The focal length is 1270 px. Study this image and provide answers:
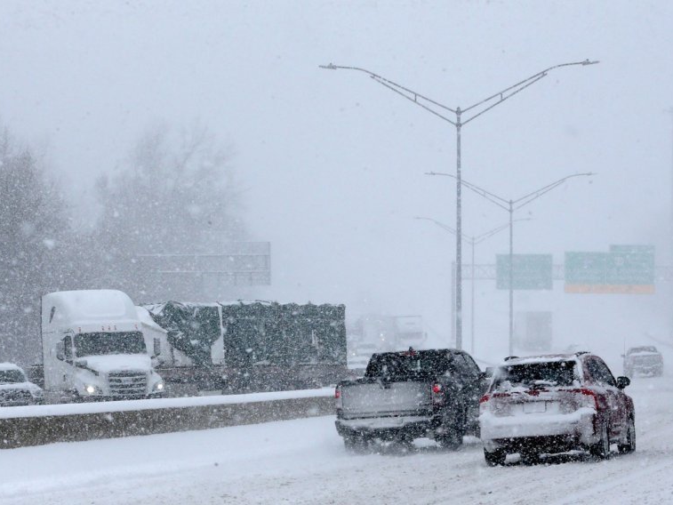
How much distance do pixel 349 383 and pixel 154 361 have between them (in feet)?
60.5

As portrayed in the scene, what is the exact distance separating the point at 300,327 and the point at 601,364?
25.6 metres

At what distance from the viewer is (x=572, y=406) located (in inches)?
639

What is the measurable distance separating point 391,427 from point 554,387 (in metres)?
3.35

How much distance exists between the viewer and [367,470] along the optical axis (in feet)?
54.1

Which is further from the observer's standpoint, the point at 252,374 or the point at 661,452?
the point at 252,374

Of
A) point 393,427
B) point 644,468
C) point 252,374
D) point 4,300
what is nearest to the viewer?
point 644,468

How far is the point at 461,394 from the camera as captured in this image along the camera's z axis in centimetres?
1980

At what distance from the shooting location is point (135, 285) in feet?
255

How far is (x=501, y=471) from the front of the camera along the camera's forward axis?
616 inches

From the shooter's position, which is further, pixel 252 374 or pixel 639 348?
pixel 639 348

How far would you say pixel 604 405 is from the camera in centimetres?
1655

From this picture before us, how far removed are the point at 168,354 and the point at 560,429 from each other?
82.9 feet

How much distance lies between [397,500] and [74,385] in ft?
70.6

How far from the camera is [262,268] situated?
77.9 meters

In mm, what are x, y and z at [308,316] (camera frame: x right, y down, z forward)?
(-975, 2208, 43657)

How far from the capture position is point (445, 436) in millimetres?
19265

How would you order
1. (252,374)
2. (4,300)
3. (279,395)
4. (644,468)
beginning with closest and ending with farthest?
(644,468)
(279,395)
(252,374)
(4,300)

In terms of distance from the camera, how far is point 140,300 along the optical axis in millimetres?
77942

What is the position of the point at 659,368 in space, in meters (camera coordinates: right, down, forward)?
(15.01, 5.40, 59.24)

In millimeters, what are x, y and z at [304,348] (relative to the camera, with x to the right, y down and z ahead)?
(-1085, 3239, 43188)

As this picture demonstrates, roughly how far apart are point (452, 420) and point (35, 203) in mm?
44969

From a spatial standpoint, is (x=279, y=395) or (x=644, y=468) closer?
(x=644, y=468)
